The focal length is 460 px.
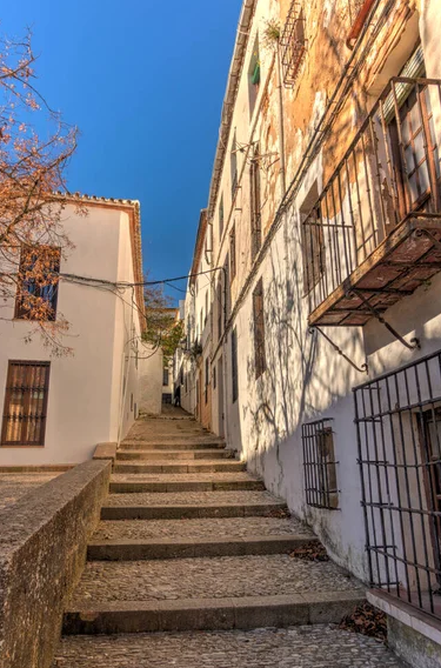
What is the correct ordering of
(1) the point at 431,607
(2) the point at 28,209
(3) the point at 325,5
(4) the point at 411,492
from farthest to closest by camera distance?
1. (2) the point at 28,209
2. (3) the point at 325,5
3. (4) the point at 411,492
4. (1) the point at 431,607

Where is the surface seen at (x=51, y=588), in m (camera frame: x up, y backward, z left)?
(-1.47, -2.66, 0.98)

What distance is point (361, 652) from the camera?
117 inches

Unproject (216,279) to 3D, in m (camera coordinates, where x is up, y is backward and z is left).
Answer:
(1.67, -14.07, 0.11)

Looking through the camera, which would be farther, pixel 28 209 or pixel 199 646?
pixel 28 209

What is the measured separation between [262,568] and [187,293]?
74.3 ft

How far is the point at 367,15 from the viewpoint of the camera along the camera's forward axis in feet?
12.7

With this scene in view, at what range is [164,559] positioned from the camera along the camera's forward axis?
4.59 meters

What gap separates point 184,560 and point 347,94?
15.6 feet

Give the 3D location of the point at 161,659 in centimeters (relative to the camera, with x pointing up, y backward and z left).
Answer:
(-204, -290, 37)

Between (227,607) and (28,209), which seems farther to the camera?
(28,209)

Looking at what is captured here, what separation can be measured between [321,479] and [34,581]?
317cm

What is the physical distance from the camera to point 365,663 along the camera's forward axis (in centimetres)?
280

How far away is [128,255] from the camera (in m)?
12.7

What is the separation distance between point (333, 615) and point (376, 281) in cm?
251

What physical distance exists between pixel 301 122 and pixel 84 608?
564 cm

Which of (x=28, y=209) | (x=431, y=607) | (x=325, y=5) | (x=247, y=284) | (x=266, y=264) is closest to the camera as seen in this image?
(x=431, y=607)

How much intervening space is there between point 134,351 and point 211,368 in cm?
325

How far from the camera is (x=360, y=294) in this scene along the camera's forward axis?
3.13 meters

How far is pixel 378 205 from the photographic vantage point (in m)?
3.74

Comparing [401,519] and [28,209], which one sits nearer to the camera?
[401,519]

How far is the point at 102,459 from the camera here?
7929 millimetres

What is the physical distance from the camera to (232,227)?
37.9 feet
